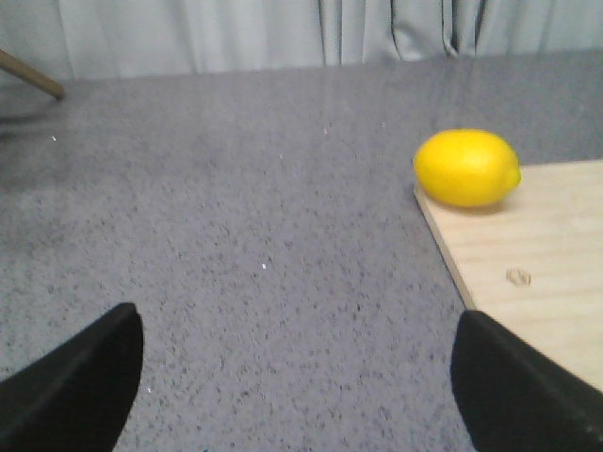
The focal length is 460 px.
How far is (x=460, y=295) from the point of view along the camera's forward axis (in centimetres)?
36.0

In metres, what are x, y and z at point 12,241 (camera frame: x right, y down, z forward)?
(-0.266, 0.032, 0.431)

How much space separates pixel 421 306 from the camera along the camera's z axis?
355 millimetres

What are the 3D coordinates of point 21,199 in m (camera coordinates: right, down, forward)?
(-0.287, -0.008, 0.479)

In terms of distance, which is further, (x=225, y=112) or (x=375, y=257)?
(x=225, y=112)

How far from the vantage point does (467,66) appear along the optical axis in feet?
2.266

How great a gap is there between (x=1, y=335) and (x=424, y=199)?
1.180 ft

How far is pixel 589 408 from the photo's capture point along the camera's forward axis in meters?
0.071

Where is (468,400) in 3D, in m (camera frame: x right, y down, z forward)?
(0.036, 0.041, 0.100)

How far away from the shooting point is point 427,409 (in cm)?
29.4

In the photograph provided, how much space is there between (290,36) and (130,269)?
0.441 metres

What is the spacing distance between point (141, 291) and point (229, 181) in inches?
6.12

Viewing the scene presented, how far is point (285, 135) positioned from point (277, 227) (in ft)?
0.536

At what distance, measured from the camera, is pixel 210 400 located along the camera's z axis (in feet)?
0.995

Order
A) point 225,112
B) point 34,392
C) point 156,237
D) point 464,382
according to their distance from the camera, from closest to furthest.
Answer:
point 34,392
point 464,382
point 156,237
point 225,112

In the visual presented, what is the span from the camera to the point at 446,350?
0.325 metres

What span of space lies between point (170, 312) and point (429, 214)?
0.232 metres

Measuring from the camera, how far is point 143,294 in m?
0.375

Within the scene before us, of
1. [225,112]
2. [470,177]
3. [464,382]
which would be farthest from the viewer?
[225,112]

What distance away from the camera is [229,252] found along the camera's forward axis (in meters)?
0.407

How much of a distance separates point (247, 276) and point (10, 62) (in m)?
0.393

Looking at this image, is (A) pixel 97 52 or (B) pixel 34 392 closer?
(B) pixel 34 392

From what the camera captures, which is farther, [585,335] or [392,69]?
[392,69]
